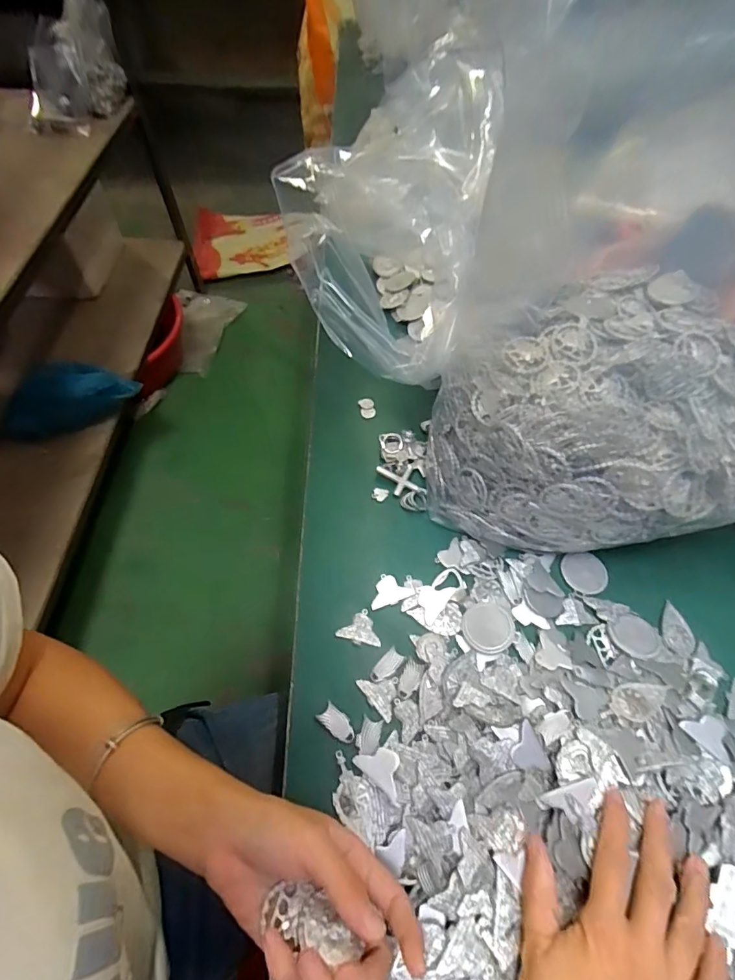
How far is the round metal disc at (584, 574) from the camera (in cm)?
41.0
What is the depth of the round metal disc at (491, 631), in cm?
37.4
